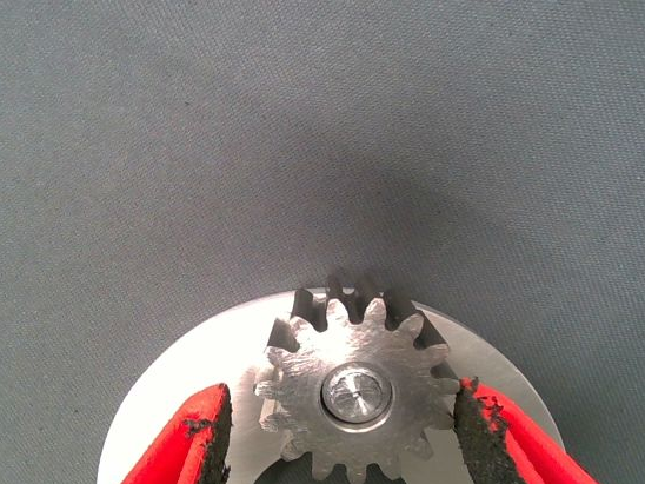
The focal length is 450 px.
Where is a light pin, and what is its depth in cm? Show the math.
Location: (354, 395)
Endpoints: (326, 377), (384, 413)
Size in the image = sqrt((384 - 326)**2 + (413 - 377)**2) = 68 px
True size ~ 1.4 cm
Depth = focal length * true size / size in the image = 450 * 1.4 / 68 = 9.3 cm
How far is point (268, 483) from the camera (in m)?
0.136
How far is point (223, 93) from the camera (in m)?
0.114
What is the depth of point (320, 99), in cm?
11.4
